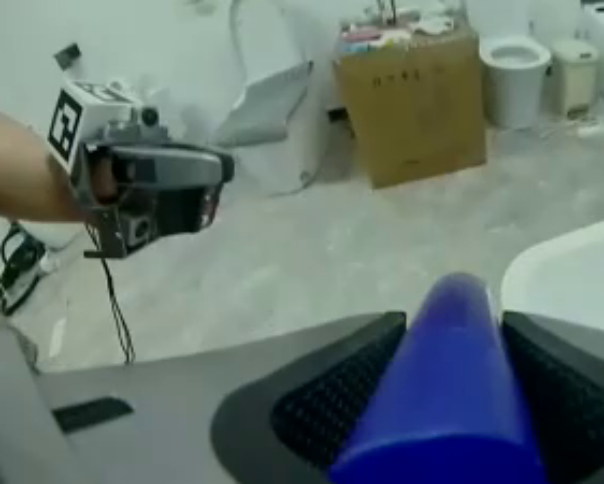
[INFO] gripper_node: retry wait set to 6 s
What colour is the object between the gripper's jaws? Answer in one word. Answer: Blue
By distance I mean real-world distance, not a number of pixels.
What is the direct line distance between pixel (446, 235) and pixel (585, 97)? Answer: 42.7 inches
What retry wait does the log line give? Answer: 6 s
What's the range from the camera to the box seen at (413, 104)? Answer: 44.5 inches
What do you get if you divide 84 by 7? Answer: Dividing 84 by 7 gives 12.
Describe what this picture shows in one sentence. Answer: A gripper camera looks out over a blue rounded object held between its dark jaws, with an arm wearing a marker-covered device on the left and a cardboard box and a white toilet in the background.
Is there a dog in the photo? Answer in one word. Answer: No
